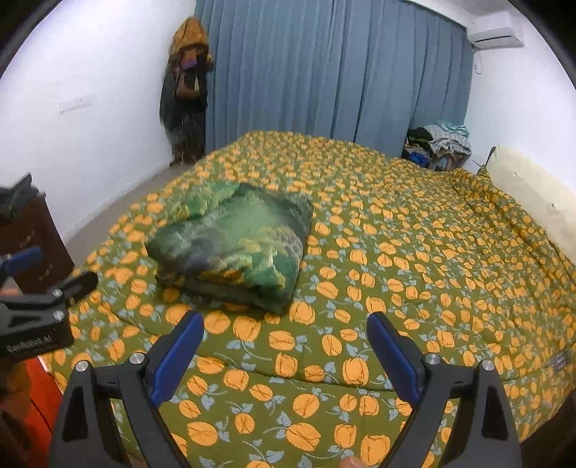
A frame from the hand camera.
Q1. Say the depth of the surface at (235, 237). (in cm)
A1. Depth: 35.8 centimetres.

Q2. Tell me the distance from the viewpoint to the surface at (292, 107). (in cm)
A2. Roughly 202.5 centimetres from the viewpoint.

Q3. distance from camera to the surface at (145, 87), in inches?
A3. Somewhere near 55.8 inches.

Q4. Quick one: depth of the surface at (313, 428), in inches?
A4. Looks like 8.5 inches.

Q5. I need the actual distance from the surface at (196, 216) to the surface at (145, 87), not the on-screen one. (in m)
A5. About 2.186 metres, straight-line.

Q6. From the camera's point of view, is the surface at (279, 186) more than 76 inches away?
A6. nope

